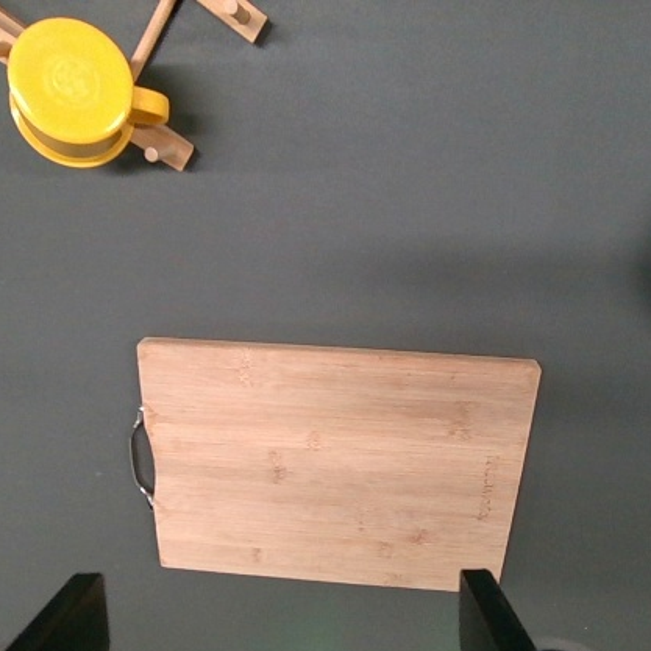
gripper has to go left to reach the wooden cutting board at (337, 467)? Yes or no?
no
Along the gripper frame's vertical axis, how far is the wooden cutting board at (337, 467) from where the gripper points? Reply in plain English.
The TCP, moving up or down in the end effector's frame to center on the wooden cutting board at (337, 467), needs to go 45 mm down.
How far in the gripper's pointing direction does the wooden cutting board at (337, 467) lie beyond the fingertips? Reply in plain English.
The remaining forward travel before the fingers are even with the wooden cutting board at (337, 467) is 364 mm.
